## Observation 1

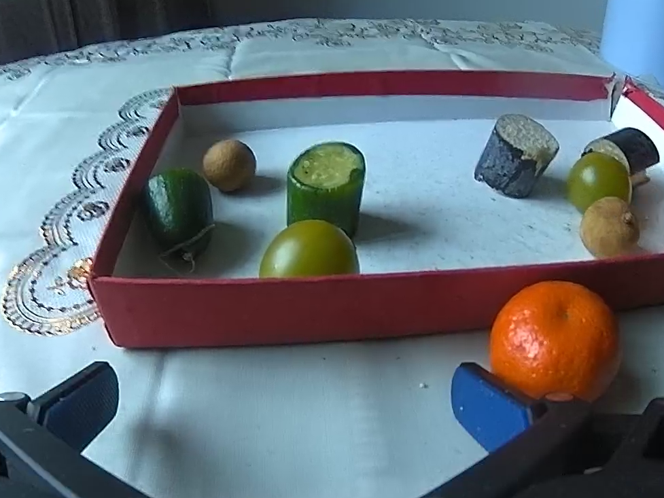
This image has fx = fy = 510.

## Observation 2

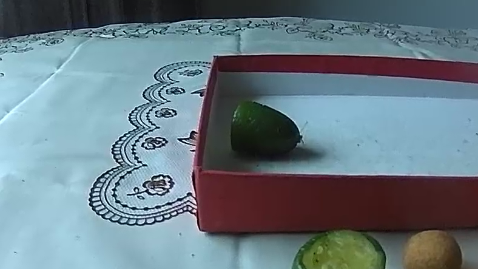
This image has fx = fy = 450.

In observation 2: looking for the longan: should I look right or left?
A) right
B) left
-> A)
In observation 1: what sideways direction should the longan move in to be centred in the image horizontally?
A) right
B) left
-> A)
